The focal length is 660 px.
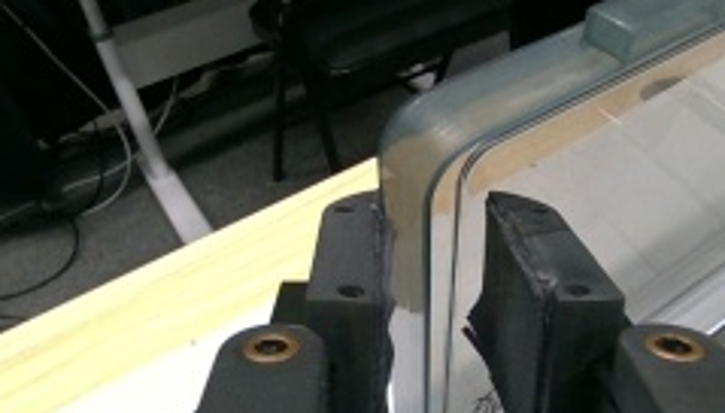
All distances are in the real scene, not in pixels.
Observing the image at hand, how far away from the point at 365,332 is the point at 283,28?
108.1 centimetres

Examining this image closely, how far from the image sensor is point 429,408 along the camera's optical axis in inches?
5.00

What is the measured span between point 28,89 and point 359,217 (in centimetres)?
172.9

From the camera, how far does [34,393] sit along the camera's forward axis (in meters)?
0.310

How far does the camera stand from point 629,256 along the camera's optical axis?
17.5 centimetres

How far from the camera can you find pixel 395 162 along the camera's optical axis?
9.4 cm

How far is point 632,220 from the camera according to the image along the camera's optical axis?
16.6 centimetres

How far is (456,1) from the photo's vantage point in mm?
1168

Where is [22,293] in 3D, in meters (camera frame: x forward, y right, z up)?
(1.394, -0.712, -0.183)

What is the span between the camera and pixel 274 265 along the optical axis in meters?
0.358

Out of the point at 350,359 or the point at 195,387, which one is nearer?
the point at 350,359

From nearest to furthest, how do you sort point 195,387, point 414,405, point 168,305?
1. point 414,405
2. point 195,387
3. point 168,305

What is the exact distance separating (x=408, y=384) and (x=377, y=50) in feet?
3.351

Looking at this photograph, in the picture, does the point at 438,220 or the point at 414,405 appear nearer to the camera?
the point at 438,220

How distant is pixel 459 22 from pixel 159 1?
78.1cm

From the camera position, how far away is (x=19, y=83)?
5.201 ft

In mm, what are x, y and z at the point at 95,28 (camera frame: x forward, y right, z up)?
(1382, -542, 360)
